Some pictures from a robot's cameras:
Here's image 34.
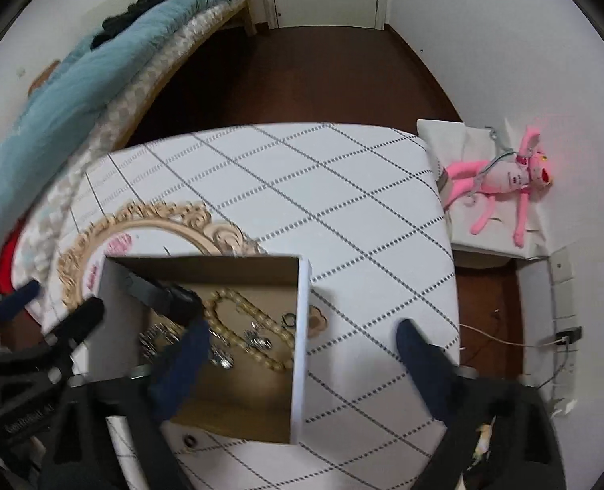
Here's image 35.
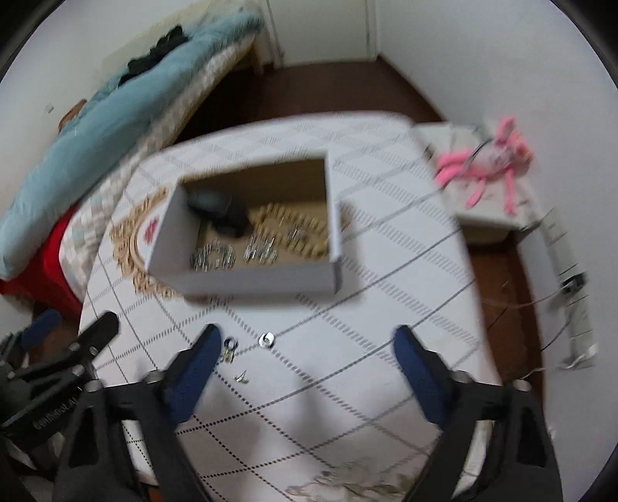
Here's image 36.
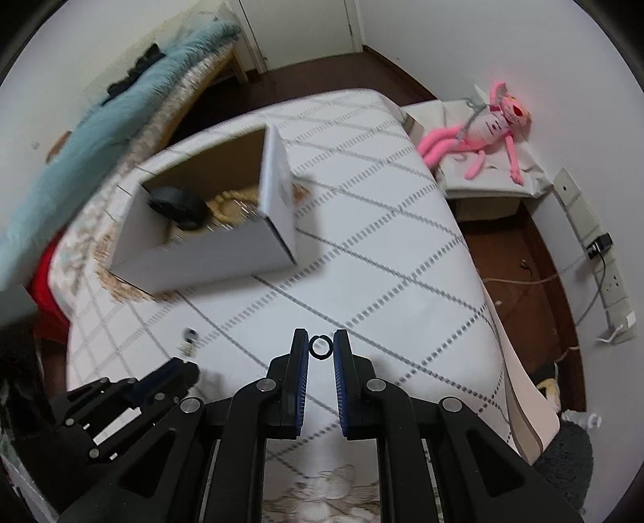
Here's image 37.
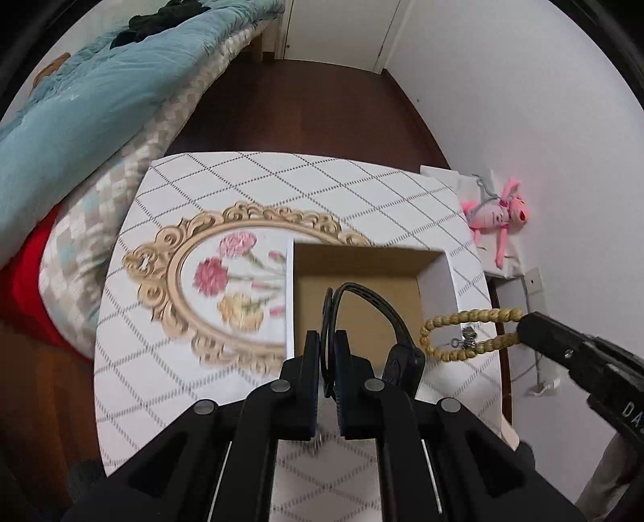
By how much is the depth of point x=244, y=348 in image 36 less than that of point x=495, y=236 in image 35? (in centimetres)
37.8 centimeters
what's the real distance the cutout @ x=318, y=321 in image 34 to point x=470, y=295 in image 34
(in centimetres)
64.1 centimeters
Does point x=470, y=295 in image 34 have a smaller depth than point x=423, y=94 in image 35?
Yes
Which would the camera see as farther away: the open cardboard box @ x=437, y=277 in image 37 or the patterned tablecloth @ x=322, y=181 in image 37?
The patterned tablecloth
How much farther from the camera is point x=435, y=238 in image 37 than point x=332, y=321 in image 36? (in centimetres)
17.4 centimeters
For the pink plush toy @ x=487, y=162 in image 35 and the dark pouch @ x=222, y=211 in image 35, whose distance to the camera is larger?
The pink plush toy
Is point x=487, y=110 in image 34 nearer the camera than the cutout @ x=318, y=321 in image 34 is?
No
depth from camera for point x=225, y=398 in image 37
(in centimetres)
22.0 centimeters
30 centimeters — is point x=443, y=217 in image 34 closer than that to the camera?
Yes
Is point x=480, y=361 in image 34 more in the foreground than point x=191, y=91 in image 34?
Yes
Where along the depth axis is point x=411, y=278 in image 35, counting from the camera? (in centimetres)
22.5 centimeters
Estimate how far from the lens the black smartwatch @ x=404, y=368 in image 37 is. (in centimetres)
10.9 centimeters
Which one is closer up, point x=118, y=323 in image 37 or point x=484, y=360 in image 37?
Point x=118, y=323 in image 37
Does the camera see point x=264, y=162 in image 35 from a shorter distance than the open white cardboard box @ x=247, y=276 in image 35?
No
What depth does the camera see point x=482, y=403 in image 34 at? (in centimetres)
4.6 centimeters
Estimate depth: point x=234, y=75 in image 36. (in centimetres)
157.8 centimeters
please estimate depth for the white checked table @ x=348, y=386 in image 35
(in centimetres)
19.0 centimeters
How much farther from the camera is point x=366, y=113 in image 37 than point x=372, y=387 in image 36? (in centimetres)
118.2 centimeters
